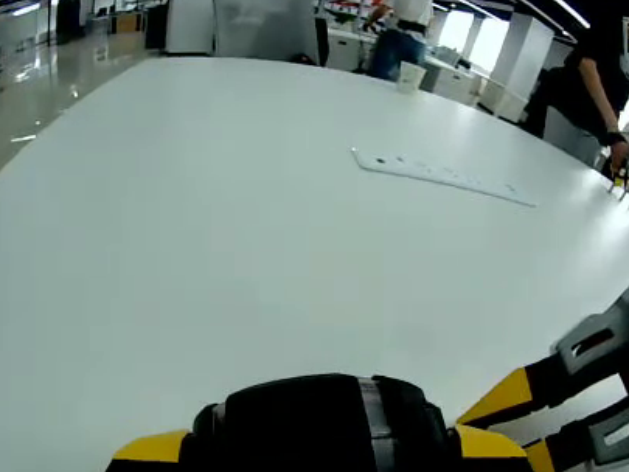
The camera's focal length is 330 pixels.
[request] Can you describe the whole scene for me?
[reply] A large white tabletop fills most of the view, with a flat white strip and a pale cup resting on it. Black and yellow gripper parts show along the bottom and right edges. Behind the table is a bright office-like room with a shiny floor, white cabinets and a couple of people partly in view.
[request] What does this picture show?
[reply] It shows a wide-angle view from a black and yellow gripper over a mostly empty white table in an office-like room with people nearby.
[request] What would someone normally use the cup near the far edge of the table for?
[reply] A cup is normally used for holding a drink.
[request] Need the camera-distance difference: the spot at pixel (x=347, y=258) minus the tape measure @ (x=320, y=463). Round it. Write numbers in words.
[reply] nineteen centimetres
